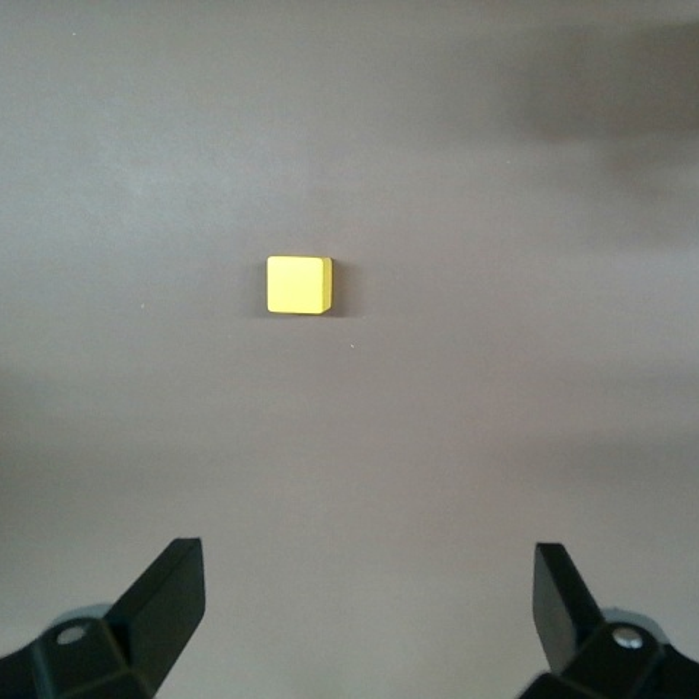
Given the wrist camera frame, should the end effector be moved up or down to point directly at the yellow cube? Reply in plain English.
Per the wrist feed, pointing the jaws at the yellow cube needs a move up.
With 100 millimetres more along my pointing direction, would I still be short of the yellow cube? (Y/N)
Y
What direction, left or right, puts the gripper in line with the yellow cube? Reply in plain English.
Horizontally, the yellow cube is offset from the gripper to the left.
